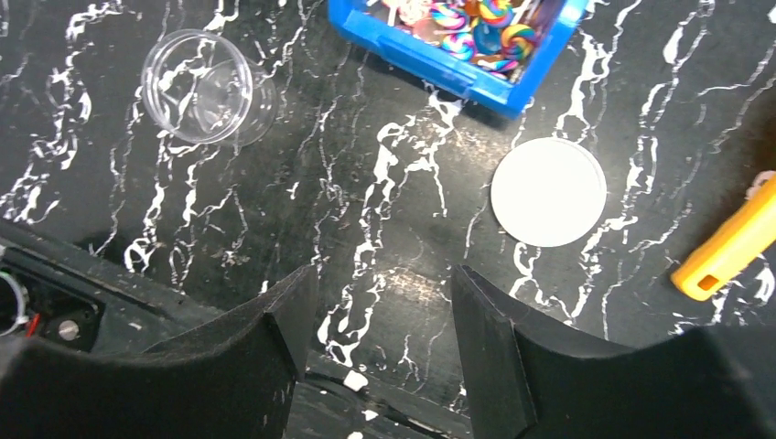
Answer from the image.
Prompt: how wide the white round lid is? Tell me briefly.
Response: About 0.088 meters.

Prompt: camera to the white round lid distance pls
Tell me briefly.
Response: Somewhere near 0.314 meters.

